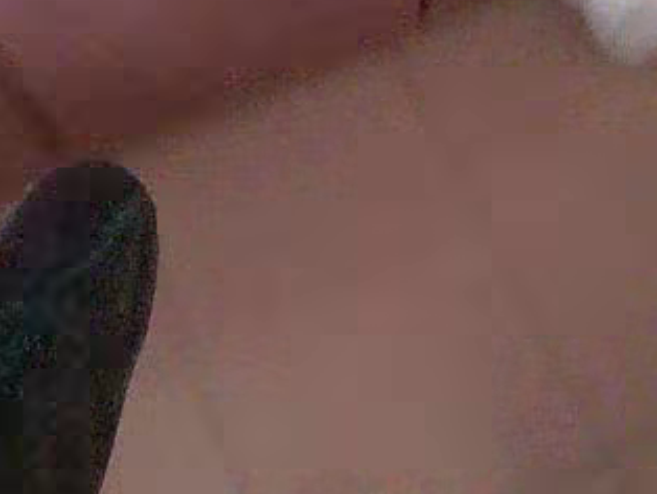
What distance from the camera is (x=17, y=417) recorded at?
0.067 m

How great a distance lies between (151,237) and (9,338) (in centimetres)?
3.3

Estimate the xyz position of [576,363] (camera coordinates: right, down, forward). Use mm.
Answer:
(229, 106, 774)

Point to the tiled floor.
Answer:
[398, 356]

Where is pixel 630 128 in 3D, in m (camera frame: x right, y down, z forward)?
(0.306, -0.119, 0.826)

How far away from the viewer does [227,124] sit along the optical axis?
0.821 m

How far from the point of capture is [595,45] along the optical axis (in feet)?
2.761

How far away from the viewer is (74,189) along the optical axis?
9.2 cm

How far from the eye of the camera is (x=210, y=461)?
2.462ft

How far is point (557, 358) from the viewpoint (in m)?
0.775

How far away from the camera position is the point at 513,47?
33.09 inches

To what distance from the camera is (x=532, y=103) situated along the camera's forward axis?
82.9 cm
